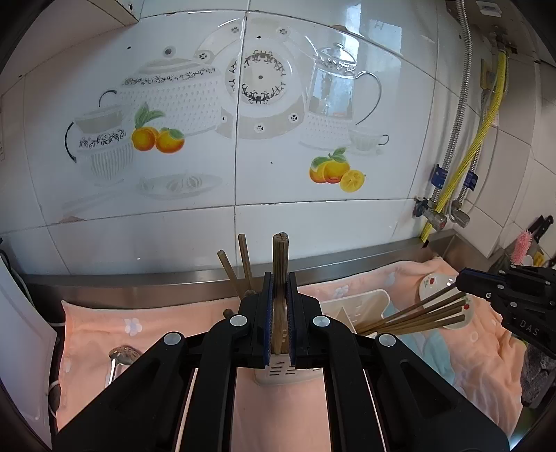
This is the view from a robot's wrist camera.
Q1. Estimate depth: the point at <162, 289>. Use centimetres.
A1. 28.7

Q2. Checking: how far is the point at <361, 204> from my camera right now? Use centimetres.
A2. 34.2

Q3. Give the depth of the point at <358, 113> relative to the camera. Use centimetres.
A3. 25.0

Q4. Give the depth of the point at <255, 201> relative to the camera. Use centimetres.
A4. 28.3

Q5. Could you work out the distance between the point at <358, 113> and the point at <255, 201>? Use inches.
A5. 7.4

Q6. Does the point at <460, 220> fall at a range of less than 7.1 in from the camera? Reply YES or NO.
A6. NO.

